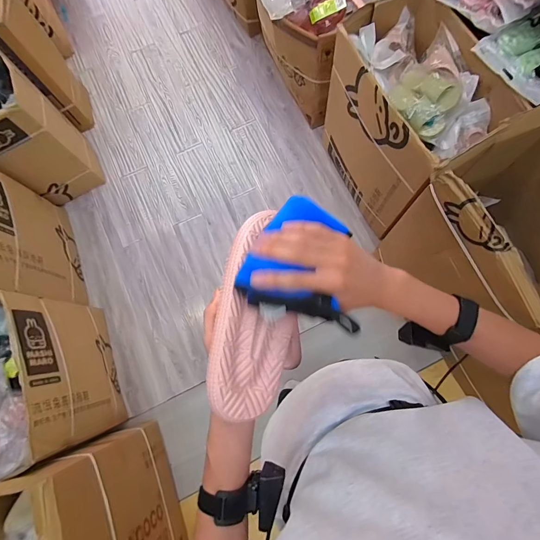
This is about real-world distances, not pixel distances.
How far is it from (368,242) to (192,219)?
98.3 cm

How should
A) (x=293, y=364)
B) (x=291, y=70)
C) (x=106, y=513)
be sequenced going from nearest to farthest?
(x=293, y=364), (x=106, y=513), (x=291, y=70)

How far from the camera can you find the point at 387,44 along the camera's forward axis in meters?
1.235

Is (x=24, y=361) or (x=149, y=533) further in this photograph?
(x=149, y=533)

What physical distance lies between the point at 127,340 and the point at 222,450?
145.9cm

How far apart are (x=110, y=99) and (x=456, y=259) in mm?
2159

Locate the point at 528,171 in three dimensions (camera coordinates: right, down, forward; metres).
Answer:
(0.953, -0.365, 1.142)

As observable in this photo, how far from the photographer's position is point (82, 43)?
2135mm

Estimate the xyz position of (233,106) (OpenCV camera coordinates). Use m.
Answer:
(-0.221, -1.013, 1.985)

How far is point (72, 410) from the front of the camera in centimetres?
119.4

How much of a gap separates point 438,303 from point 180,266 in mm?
1510

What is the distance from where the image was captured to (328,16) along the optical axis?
1.359 m

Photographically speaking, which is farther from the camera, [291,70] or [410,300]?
[291,70]

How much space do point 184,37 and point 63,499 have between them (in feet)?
8.197

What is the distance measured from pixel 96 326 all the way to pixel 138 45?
71.63 inches

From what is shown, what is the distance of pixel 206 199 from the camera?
5.997 feet

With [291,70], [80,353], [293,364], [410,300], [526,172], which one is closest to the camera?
[410,300]

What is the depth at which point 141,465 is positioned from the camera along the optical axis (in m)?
1.306

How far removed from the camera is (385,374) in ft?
1.863

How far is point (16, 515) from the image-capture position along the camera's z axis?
1.173 metres

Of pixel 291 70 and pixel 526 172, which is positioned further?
pixel 291 70

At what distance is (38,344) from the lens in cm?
115.4

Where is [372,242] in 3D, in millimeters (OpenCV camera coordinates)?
(555, -150, 1712)
